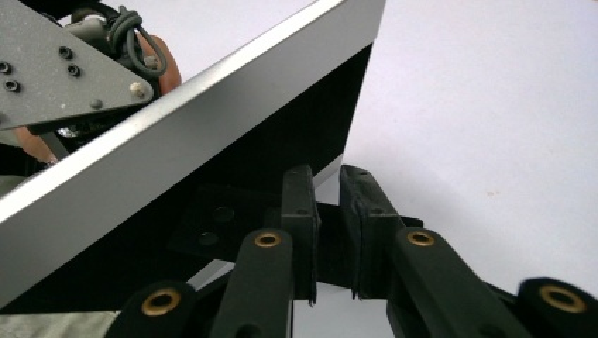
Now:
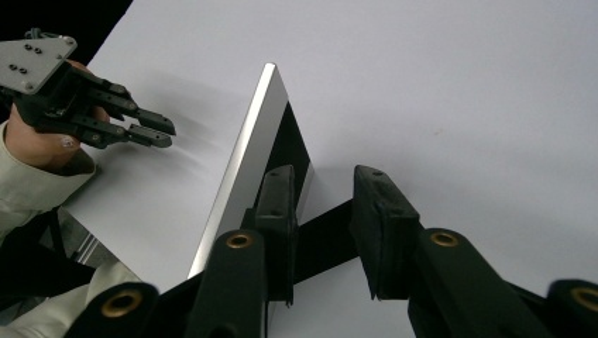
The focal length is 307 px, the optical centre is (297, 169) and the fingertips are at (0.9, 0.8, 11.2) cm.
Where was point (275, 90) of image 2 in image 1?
[352, 14]
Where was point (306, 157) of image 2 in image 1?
[337, 151]
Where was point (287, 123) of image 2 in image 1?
[348, 72]
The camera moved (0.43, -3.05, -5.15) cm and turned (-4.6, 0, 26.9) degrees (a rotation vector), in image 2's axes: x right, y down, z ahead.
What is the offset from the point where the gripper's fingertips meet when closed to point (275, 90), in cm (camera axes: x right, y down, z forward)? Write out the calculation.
In image 1: (352, 14)
Lens distortion: small
Corrected for the turn = (352, 14) rotated by (4.6, 0, -26.9) degrees = (269, -26)
Parallax in y = -26 - 90 = -116 px
Pixels from centre = -26 - 169 = -195 px
Depth = (focal length * move down - pixels from centre * move ahead) / parallax = (307 * (-3.05) - (-195) * (-5.15)) / (-116) = (-936.35 - 1004.25) / (-116) = -1940.6 / (-116) = 16.7 cm
Right of the camera = (x - centre x) * depth / focal length = (275 - 297) * 16.7 / 307 = -1.2 cm
Down from the camera = (y - centre y) * depth / focal length = (90 - 169) * 16.7 / 307 = -4.3 cm
Offset = (right, down, depth) - fingertips = (-1.2, -4.3, 16.7) - (0.9, 0.8, 11.2) = (-2.1, -5.1, 5.5) cm
Between the fingers? no
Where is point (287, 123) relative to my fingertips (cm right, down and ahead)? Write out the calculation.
In image 1: (348, 72)
Lens distortion: small
Corrected for the turn = (348, 72) rotated by (4.6, 0, -26.9) degrees = (293, 32)
Parallax in y = 32 - 123 = -91 px
Pixels from centre = 32 - 169 = -137 px
Depth = (focal length * move down - pixels from centre * move ahead) / parallax = (307 * (-3.05) - (-137) * (-5.15)) / (-91) = (-936.35 - 705.55) / (-91) = -1641.9 / (-91) = 18.0 cm
Right of the camera = (x - centre x) * depth / focal length = (287 - 297) * 18.0 / 307 = -0.6 cm
Down from the camera = (y - centre y) * depth / focal length = (123 - 169) * 18.0 / 307 = -2.7 cm
Offset = (right, down, depth) - fingertips = (-0.6, -2.7, 18.0) - (0.9, 0.8, 11.2) = (-1.5, -3.5, 6.8) cm
Between the fingers? no
